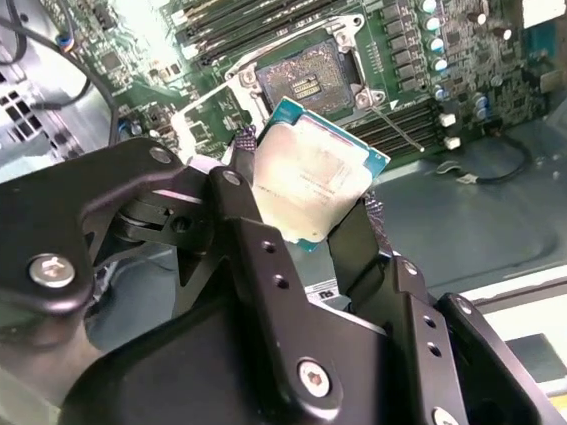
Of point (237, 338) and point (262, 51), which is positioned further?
point (262, 51)

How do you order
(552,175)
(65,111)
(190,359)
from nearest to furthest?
(190,359) < (552,175) < (65,111)

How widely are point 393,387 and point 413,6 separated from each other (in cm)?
25.6

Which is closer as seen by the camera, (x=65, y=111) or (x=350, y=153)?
(x=350, y=153)

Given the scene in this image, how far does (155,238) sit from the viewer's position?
102 mm

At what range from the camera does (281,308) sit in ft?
0.235

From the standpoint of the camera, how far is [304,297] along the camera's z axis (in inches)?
3.07

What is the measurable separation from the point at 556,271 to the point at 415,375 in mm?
159

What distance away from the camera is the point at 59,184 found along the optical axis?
0.248ft

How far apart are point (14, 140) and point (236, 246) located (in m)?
0.276

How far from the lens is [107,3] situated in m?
0.258

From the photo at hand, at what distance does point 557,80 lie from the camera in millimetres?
264

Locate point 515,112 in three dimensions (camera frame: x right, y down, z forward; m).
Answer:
(0.175, -0.076, 0.302)

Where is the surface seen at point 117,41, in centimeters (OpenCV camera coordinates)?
(-11.6, -11.9, 27.2)

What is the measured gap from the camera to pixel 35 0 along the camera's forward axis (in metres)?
0.266

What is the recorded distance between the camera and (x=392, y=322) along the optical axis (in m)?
0.096

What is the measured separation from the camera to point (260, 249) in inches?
3.29

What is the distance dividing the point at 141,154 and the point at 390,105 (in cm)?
24.0

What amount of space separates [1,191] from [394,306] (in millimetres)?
88

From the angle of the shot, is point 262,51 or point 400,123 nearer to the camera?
point 262,51

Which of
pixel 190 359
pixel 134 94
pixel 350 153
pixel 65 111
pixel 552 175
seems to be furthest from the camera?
pixel 65 111

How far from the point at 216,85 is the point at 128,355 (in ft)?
0.853

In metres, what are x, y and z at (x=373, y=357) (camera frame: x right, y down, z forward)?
(0.019, 0.030, 0.083)
